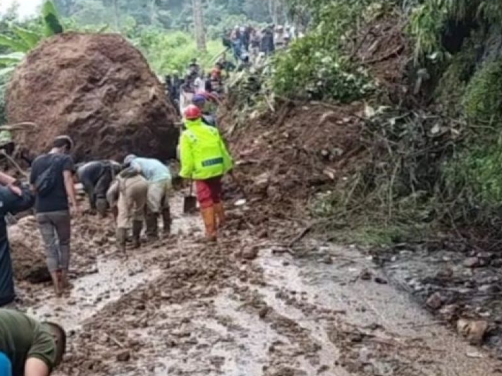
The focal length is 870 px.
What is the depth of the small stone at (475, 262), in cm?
843.0
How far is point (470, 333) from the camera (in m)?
6.547
